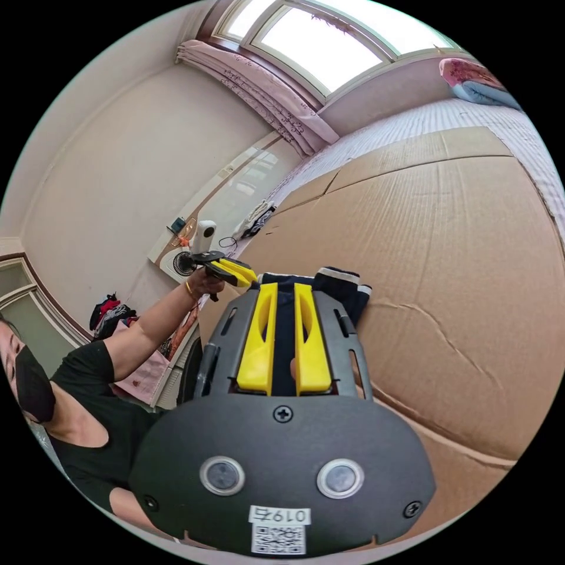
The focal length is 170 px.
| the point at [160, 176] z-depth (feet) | 5 |
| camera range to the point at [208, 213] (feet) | 6 |
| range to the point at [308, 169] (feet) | 5 |
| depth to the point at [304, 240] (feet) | 2 |
